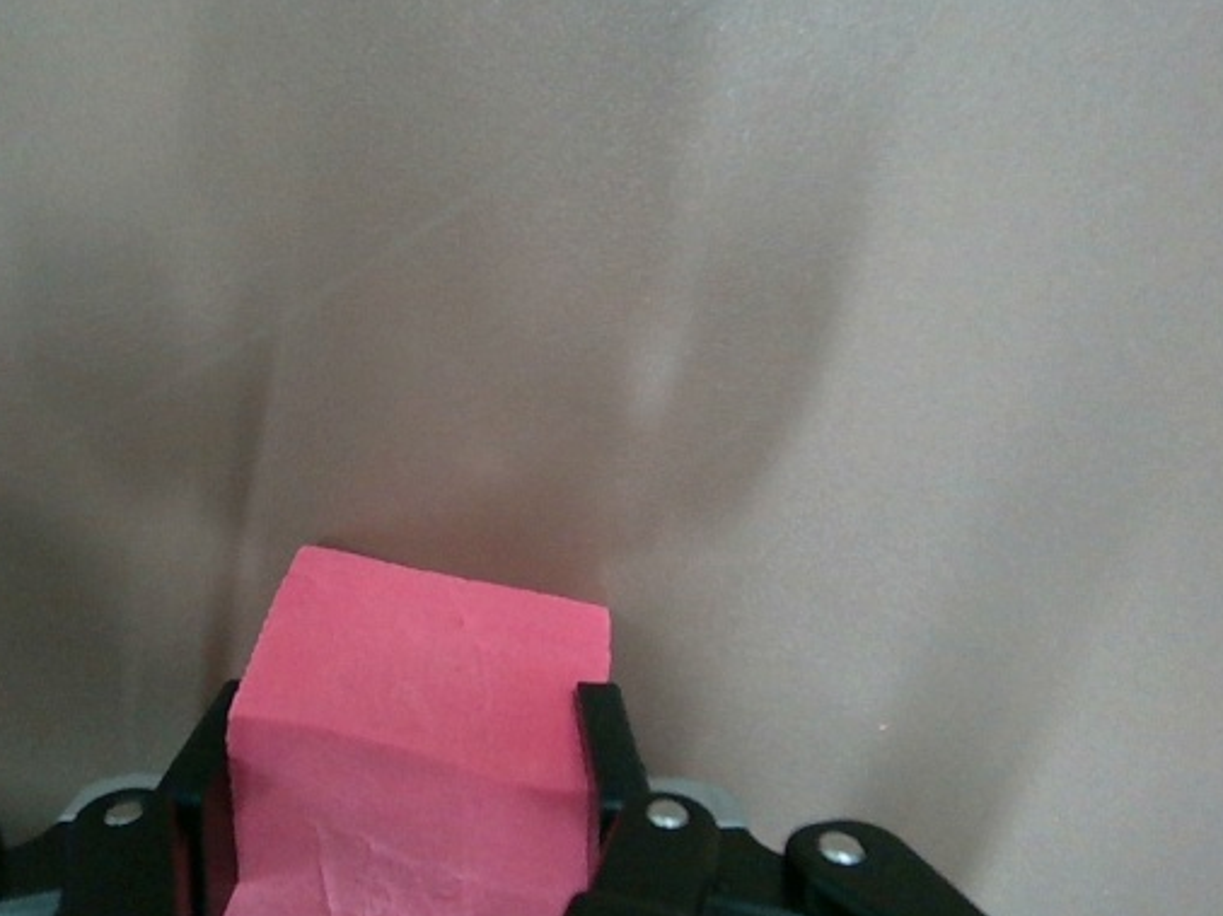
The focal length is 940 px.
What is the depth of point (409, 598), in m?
0.17
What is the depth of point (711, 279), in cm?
16.4
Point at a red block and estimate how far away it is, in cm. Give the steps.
Pixel: (414, 837)
Edges: (233, 759), (590, 823)
Apparent size = sqrt((590 - 233)**2 + (823 - 759)**2) = 363 px
Physical size ~ 5.2 cm
Depth = focal length * physical size / apparent size = 940 * 5.2 / 363 = 13.5 cm
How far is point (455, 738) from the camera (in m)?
0.14
